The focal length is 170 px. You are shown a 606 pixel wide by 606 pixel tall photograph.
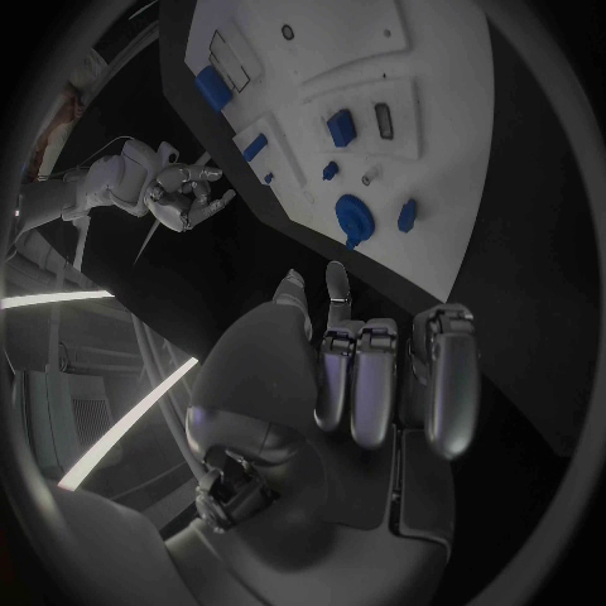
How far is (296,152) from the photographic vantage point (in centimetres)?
20.8

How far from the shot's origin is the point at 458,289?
0.163 m

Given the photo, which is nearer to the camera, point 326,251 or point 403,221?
point 403,221

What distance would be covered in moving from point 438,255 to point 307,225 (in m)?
0.301

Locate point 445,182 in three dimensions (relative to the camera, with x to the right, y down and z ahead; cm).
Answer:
(11.1, -7.9, 9.7)

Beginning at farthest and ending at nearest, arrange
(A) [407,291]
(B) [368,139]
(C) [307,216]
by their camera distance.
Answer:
(C) [307,216]
(A) [407,291]
(B) [368,139]

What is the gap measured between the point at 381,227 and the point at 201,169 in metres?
0.308

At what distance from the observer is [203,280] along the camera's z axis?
1.031 metres

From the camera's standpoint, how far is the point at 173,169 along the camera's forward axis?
0.210 metres

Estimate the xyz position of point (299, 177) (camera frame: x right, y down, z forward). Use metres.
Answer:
(-0.010, -0.161, 0.243)

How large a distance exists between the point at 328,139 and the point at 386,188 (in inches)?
2.88

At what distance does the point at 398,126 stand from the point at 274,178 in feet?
0.812

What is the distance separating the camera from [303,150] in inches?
7.74

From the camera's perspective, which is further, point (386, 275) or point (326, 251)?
point (326, 251)

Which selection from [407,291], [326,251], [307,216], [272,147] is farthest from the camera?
[326,251]

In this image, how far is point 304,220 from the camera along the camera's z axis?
38.7 centimetres

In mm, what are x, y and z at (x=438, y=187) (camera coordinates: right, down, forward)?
(111, -79, 105)

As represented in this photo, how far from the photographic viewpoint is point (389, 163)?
0.128 metres

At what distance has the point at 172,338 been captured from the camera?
1.103 metres

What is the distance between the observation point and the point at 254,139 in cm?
22.2

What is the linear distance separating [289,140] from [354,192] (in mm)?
107

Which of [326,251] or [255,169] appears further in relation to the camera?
[326,251]

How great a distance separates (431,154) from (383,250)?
6.09 inches
